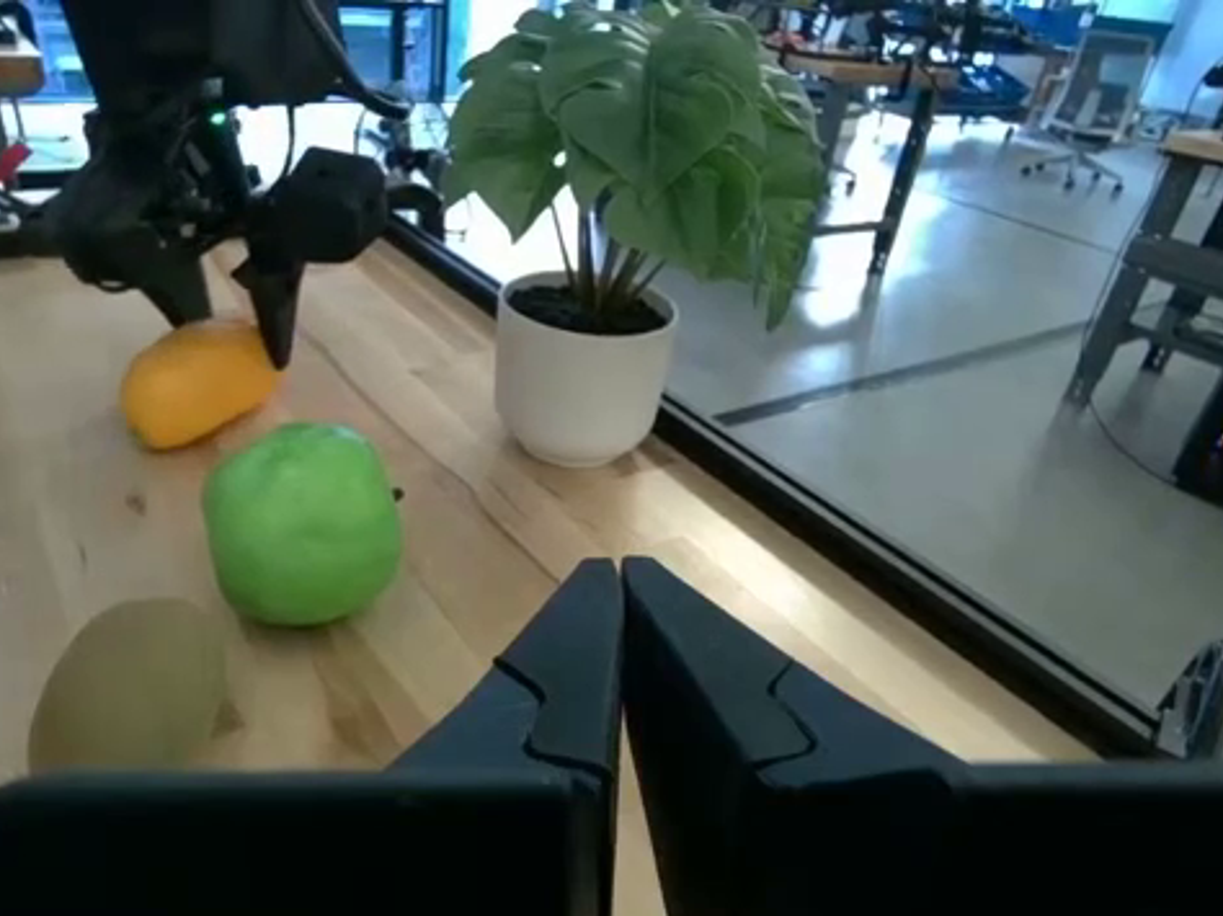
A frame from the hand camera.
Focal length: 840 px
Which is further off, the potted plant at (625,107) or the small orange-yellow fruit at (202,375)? the small orange-yellow fruit
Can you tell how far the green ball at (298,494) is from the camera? 29.9 centimetres
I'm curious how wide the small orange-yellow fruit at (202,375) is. 5.5 centimetres
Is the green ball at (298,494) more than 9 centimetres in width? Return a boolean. false
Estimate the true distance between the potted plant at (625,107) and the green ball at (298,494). 18.9 centimetres
